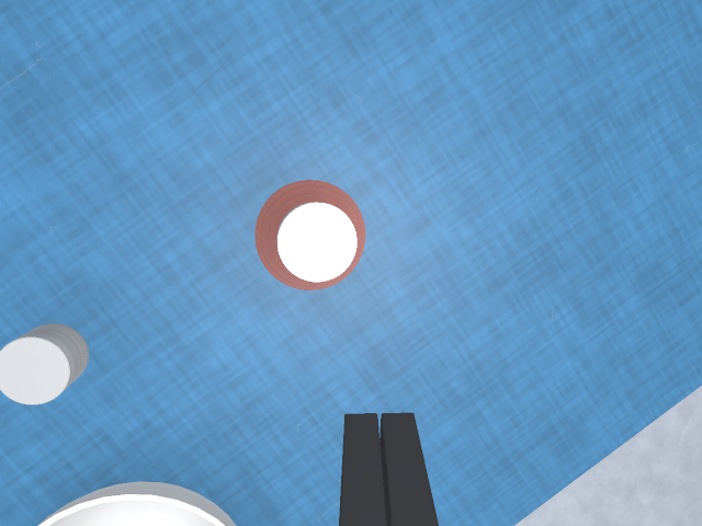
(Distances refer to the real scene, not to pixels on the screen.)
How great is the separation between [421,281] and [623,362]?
15.1 centimetres

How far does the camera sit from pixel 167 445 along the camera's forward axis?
0.30m

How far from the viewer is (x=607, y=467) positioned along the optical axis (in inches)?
52.99

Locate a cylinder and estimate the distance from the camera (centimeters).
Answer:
(42, 364), 25.5 centimeters

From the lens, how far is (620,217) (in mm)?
324

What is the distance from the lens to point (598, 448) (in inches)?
13.53

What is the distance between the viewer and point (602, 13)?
0.30 meters

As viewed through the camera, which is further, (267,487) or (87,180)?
(267,487)

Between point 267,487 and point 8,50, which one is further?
point 267,487

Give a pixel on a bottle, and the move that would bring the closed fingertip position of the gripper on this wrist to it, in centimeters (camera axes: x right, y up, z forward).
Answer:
(309, 235), offset (-2.3, 5.5, 5.1)

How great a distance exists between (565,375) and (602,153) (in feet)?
0.47

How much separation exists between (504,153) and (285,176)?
0.431 ft

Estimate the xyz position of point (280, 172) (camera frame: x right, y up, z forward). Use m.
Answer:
(-0.040, 0.051, 0.288)

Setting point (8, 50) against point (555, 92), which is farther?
point (555, 92)

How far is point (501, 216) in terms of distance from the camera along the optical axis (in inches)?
12.26

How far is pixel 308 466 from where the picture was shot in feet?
1.03

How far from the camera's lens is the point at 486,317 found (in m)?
0.32

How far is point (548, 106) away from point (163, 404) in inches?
11.35

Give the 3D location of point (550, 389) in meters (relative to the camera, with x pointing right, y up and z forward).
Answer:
(0.130, -0.083, 0.332)
